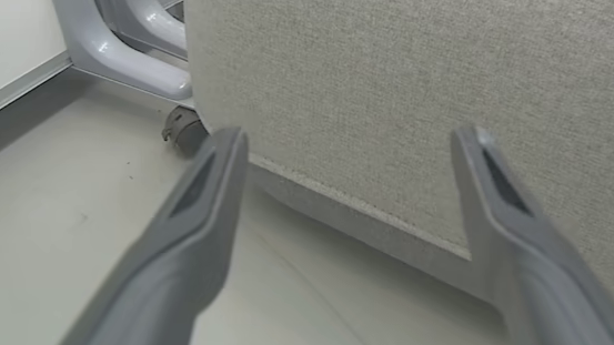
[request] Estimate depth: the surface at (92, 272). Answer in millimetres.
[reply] About 516 mm.
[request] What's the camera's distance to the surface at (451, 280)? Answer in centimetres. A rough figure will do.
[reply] Maybe 42 cm.
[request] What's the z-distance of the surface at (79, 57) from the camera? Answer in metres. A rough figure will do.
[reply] 0.62 m, roughly.
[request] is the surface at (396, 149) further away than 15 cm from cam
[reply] Yes
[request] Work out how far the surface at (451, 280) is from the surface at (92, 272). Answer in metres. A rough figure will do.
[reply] It comes to 0.31 m.
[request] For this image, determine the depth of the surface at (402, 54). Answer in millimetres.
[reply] The depth is 299 mm.
